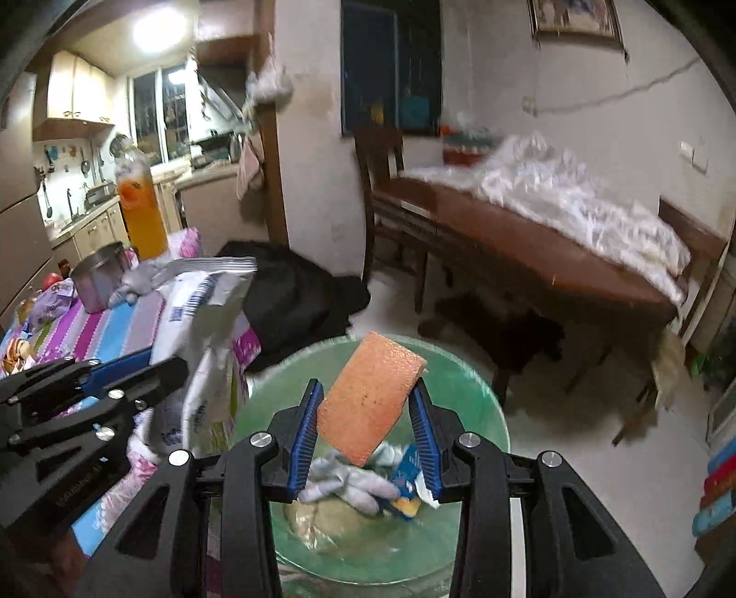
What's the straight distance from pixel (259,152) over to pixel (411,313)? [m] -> 1.18
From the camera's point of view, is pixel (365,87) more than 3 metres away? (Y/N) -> N
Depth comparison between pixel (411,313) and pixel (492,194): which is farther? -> pixel (411,313)
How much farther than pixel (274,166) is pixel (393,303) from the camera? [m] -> 0.36
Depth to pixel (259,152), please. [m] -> 1.20
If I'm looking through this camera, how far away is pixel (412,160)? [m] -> 1.59
